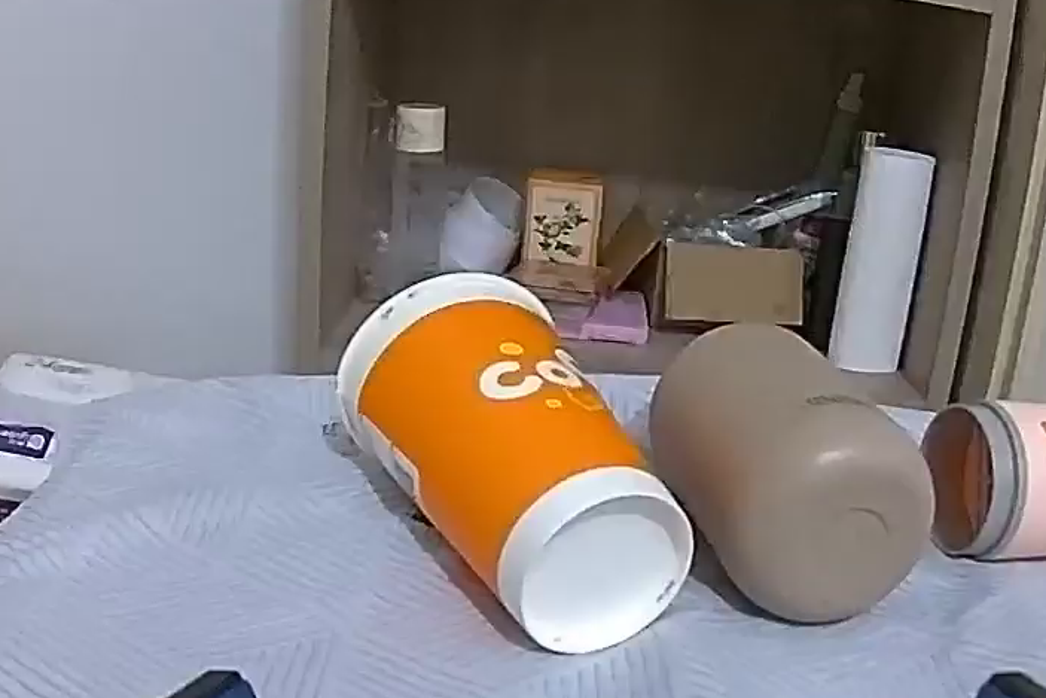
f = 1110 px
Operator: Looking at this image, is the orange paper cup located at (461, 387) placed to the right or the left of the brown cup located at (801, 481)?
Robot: Left.
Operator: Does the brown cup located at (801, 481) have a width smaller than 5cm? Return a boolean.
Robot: False
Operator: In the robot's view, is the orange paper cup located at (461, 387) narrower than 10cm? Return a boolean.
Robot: True
